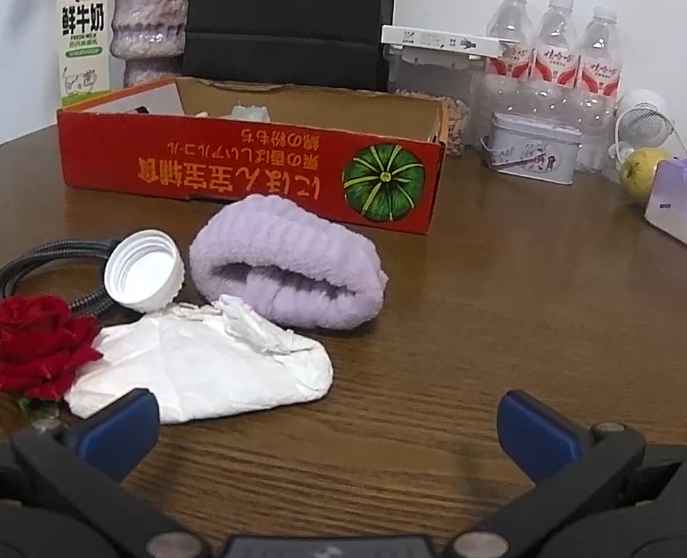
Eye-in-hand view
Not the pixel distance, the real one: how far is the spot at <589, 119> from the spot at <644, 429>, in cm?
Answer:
51.4
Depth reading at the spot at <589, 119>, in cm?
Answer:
60.3
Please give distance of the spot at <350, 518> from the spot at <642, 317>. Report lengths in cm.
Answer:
24.4
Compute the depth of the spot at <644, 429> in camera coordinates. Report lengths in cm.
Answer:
20.9
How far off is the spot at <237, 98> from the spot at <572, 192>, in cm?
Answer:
40.3
